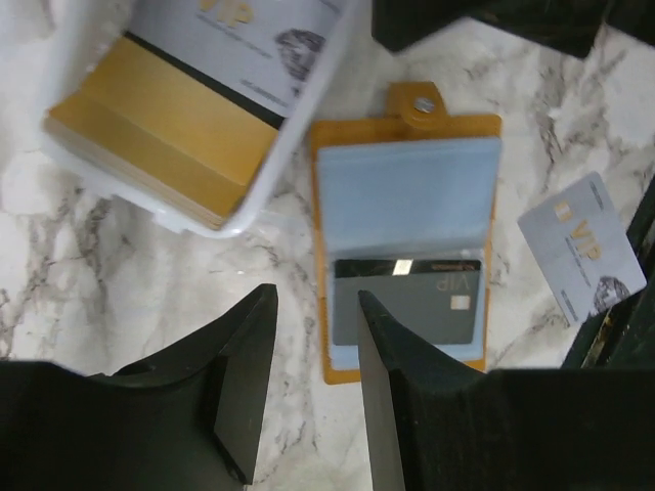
Operator: How wide do my fingers need to spread to hold the silvery-white credit card at (574,232) (inches)? Number only.
Robot: 2.2
Operator: What depth does the camera see the card holder at (403,181) at (inches)? Number only.
Robot: 8.3
Operator: Could you tell me how far apart the card holder at (403,181) and the silvery-white credit card at (574,232) really are (inches)? Number only.
Robot: 4.6
